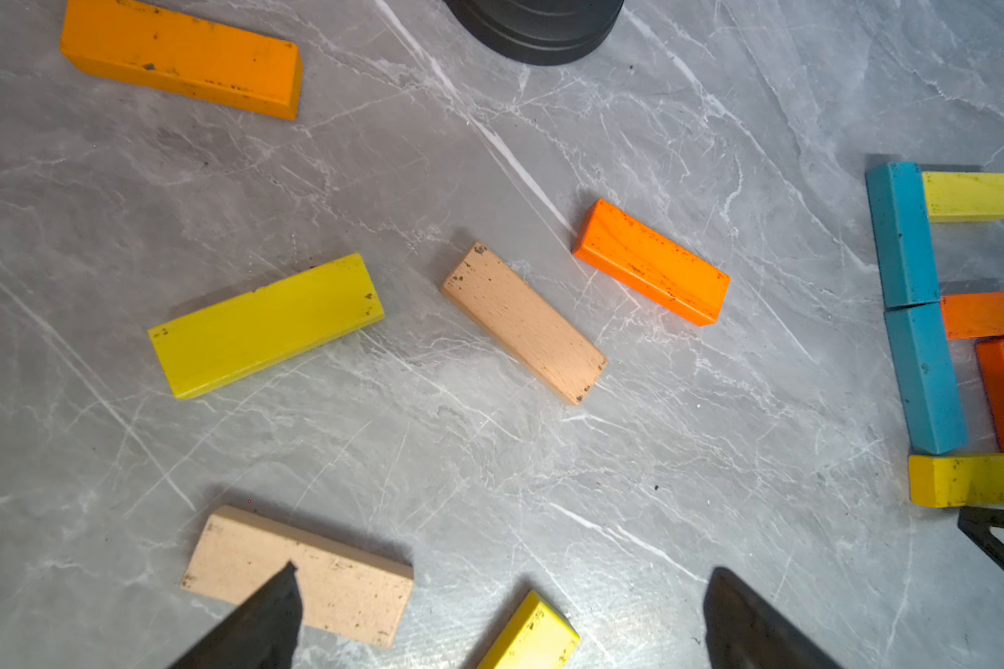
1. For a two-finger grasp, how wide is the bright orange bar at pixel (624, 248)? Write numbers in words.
three centimetres
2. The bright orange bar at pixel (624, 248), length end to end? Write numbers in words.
nine centimetres
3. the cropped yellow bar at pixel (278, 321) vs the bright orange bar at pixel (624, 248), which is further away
the bright orange bar
